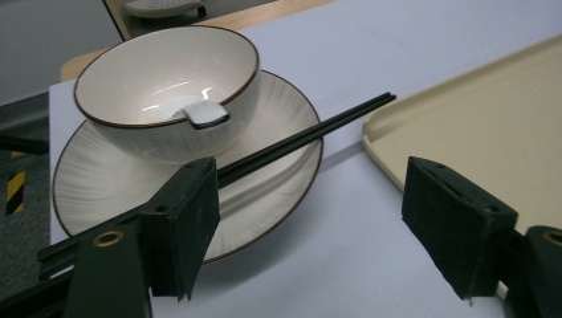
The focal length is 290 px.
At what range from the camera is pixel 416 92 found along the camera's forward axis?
249mm

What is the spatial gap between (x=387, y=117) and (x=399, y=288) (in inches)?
5.38

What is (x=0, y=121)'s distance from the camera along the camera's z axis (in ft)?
3.617

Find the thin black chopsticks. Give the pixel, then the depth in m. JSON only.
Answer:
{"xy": [312, 133], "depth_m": 0.195}

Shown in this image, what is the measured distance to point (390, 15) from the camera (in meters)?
0.364

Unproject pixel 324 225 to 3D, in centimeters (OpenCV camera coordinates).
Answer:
(2.8, 4.4, 18.9)

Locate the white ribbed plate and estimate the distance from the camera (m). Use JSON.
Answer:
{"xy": [100, 184], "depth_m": 0.204}

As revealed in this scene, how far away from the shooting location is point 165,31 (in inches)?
8.45

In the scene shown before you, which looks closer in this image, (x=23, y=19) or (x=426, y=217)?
(x=426, y=217)

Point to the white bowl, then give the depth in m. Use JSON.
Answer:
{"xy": [165, 73], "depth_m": 0.223}

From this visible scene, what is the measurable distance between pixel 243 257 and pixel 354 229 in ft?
0.241

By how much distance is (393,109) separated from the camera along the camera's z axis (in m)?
0.243

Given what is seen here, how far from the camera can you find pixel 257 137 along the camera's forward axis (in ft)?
0.769

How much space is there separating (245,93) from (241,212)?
7.8 centimetres

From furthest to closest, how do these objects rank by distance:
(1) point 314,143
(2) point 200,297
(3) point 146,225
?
(1) point 314,143 > (2) point 200,297 > (3) point 146,225

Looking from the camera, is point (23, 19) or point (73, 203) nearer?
point (73, 203)

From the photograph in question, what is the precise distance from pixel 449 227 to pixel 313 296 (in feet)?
0.358

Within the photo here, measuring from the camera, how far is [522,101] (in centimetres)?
25.1

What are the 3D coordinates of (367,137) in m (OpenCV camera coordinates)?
(0.068, -0.017, 0.227)

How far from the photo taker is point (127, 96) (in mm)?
209
